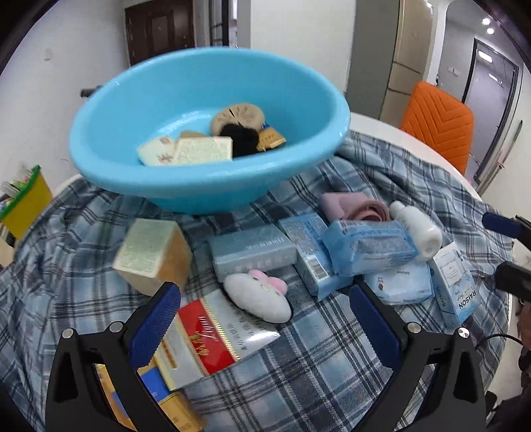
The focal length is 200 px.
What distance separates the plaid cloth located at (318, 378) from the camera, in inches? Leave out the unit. 4.8
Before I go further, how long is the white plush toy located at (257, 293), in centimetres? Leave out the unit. 4.6
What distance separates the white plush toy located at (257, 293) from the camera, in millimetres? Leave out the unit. 122
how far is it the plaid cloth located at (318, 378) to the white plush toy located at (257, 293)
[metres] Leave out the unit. 0.090
